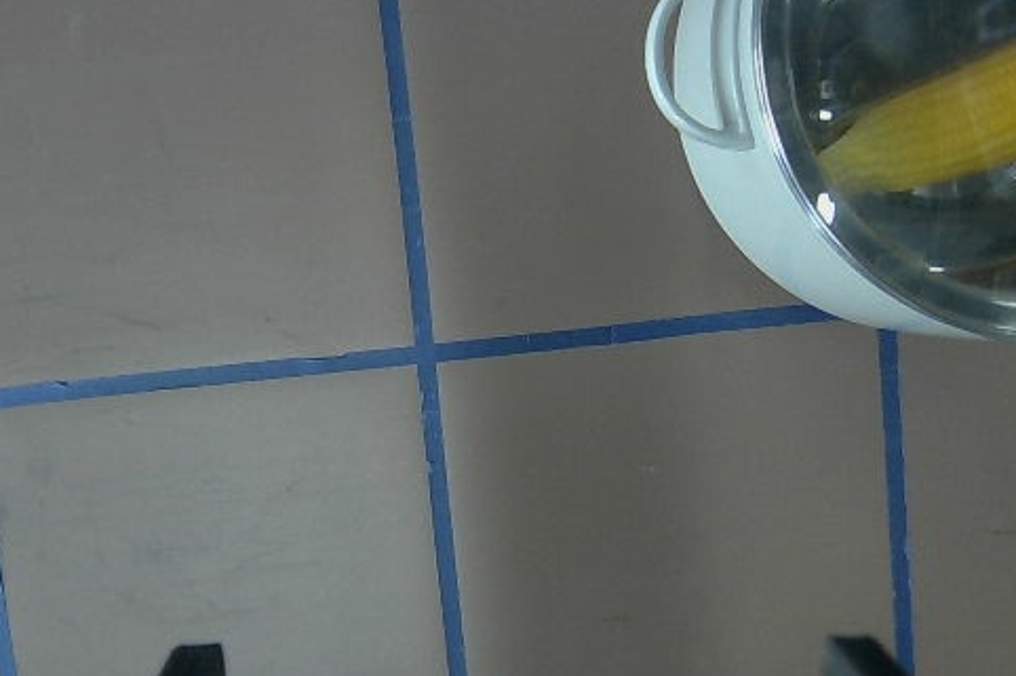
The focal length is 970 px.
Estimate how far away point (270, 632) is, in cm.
51.9
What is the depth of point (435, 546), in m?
0.515
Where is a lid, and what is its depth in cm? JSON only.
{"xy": [932, 26], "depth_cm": 44.9}
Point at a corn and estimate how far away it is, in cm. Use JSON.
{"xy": [993, 110], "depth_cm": 40.8}
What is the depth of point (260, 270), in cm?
50.3
